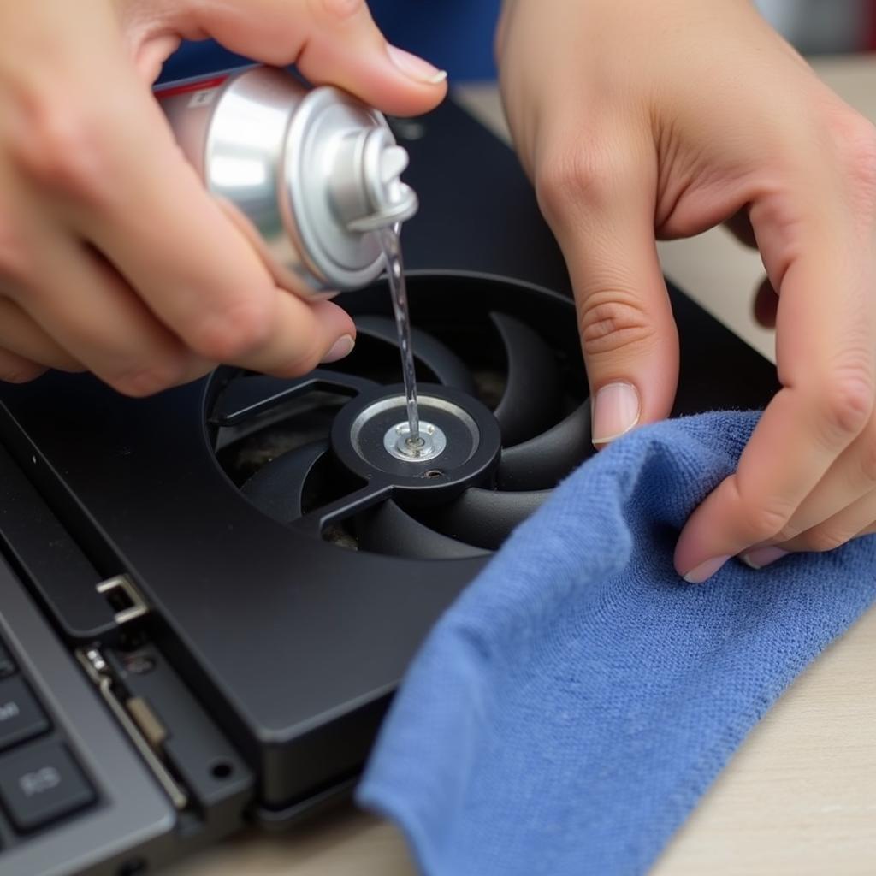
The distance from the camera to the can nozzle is 14.1 inches.
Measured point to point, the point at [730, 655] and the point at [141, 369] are 5.8 inches apart.
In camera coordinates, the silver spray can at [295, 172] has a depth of 14.0 inches.
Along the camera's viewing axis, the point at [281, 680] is 13.9 inches out.
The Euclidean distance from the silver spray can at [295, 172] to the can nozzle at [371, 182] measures 0.6 inches.
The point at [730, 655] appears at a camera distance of 15.4 inches.
